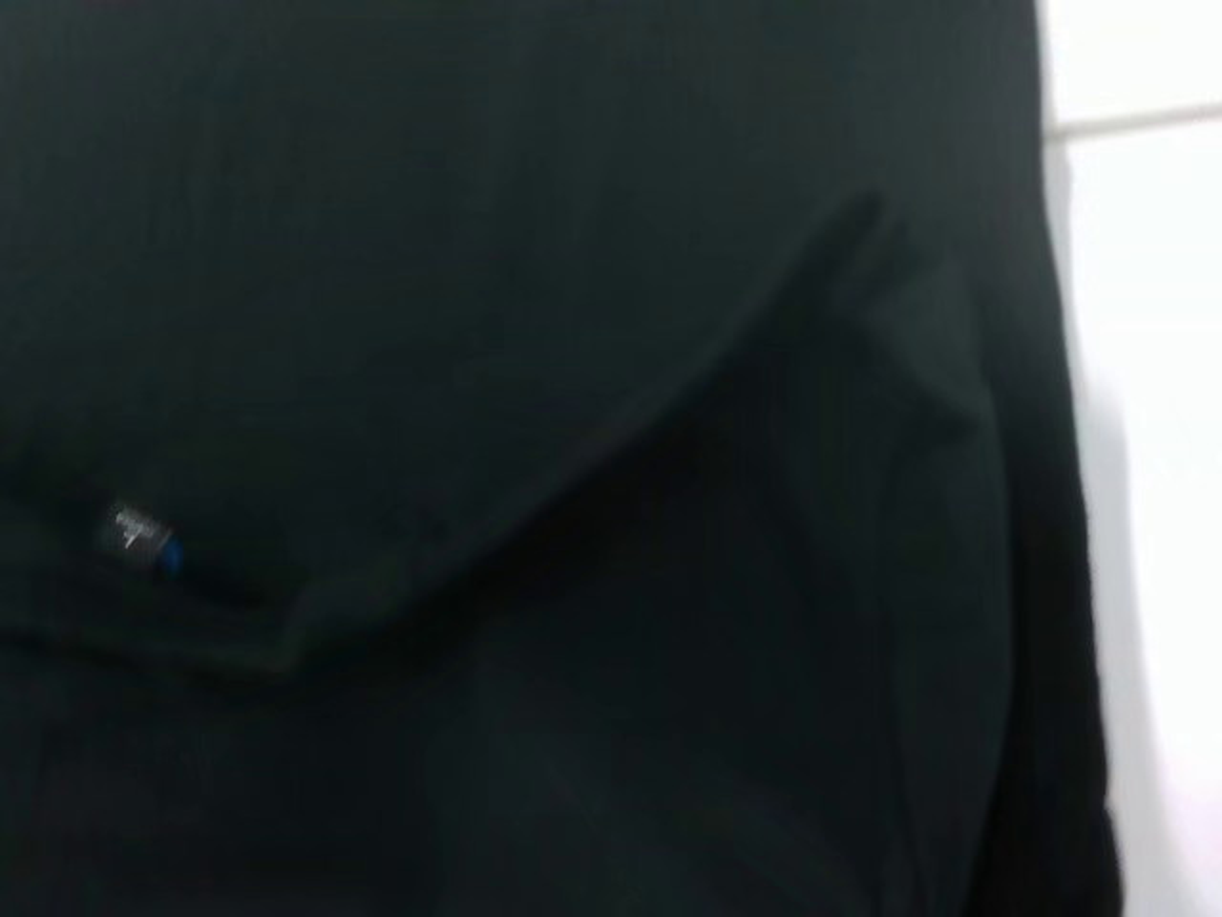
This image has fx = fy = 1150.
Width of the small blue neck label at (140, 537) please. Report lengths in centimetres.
Around 1.4 centimetres across.
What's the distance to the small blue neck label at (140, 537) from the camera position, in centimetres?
32.3 centimetres.
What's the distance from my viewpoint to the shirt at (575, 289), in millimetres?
It's about 323 millimetres away.
